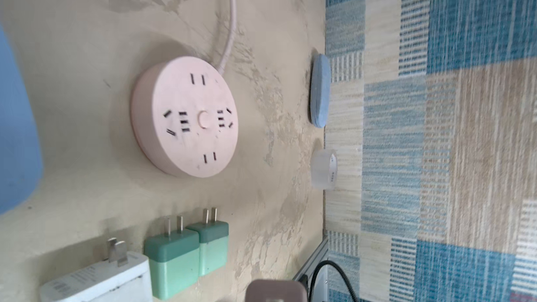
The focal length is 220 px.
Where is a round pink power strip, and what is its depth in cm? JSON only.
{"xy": [185, 119], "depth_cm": 18.7}
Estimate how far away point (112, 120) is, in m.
0.17
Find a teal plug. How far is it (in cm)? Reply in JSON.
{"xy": [211, 229], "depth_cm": 22.6}
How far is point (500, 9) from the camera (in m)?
0.46
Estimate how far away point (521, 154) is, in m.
0.47
